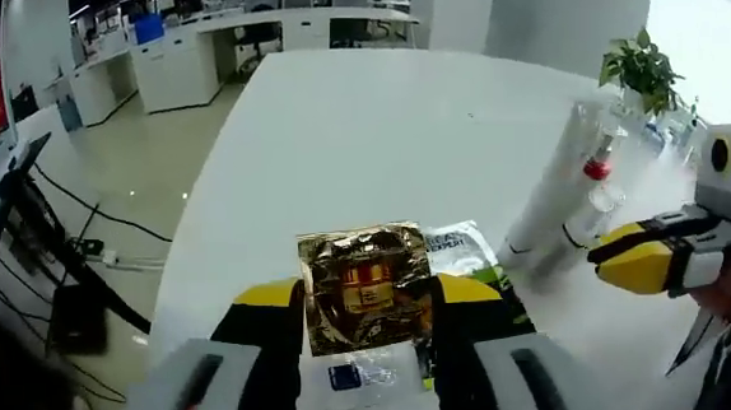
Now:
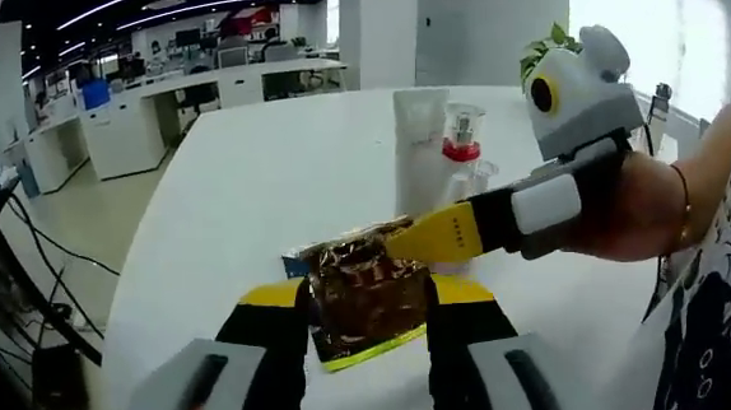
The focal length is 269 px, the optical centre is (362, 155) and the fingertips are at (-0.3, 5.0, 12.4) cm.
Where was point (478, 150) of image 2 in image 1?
[608, 169]
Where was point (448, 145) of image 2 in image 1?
[591, 163]
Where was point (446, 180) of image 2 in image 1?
[581, 197]
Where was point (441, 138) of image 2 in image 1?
[584, 158]
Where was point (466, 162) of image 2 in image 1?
[601, 181]
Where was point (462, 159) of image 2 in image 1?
[597, 177]
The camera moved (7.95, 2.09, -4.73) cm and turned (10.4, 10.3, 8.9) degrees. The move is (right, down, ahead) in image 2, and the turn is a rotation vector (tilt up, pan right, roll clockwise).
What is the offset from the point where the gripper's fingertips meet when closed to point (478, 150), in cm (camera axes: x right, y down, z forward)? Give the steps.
In image 1: (608, 169)
Lens distortion: too large to triangulate
Depth ≈ 25.1 cm
Right of the camera ≈ 11.6 cm
Down from the camera ≈ -0.4 cm
From the fingertips = (right, down, depth) - fingertips = (11.6, -0.4, 25.1) - (-0.3, 5.0, 12.4) = (11.9, -5.4, 12.7) cm
Between the fingers? no
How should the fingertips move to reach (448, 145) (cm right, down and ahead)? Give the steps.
In image 1: (591, 163)
Lens distortion: too large to triangulate
Depth ≈ 25.4 cm
Right of the camera ≈ 8.5 cm
Down from the camera ≈ -0.9 cm
From the fingertips = (right, down, depth) - fingertips = (8.5, -0.9, 25.4) - (-0.3, 5.0, 12.4) = (8.8, -5.9, 13.0) cm
Between the fingers? no
